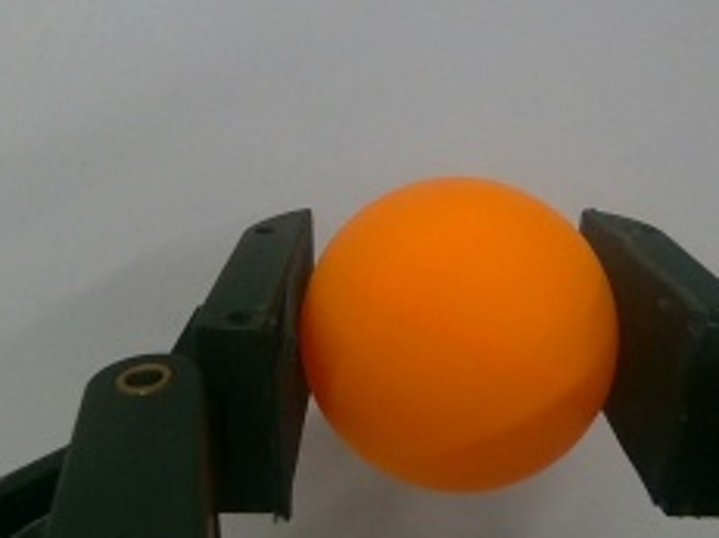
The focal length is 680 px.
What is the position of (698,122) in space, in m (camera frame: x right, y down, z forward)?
(0.086, -0.037, 0.167)

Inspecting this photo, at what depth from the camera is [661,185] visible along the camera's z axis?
158 mm

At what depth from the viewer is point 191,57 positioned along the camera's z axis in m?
0.166

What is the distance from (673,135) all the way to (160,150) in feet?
0.405

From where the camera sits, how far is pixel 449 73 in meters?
0.169

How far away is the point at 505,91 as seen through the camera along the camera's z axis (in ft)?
0.549

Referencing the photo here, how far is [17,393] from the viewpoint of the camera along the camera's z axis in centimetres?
12.7

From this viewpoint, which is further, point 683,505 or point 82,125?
point 82,125

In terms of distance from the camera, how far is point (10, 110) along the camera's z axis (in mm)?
156

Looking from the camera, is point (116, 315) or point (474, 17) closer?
point (116, 315)

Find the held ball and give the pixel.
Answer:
(459, 334)

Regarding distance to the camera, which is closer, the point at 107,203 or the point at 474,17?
the point at 107,203

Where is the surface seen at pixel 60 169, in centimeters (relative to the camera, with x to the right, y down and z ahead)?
(-6.5, -2.2, 14.9)

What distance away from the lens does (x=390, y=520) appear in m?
0.120

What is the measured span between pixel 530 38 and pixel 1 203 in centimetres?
13.4

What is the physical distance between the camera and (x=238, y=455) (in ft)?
0.265

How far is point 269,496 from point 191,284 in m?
0.066

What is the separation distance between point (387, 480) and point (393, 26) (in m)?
0.114
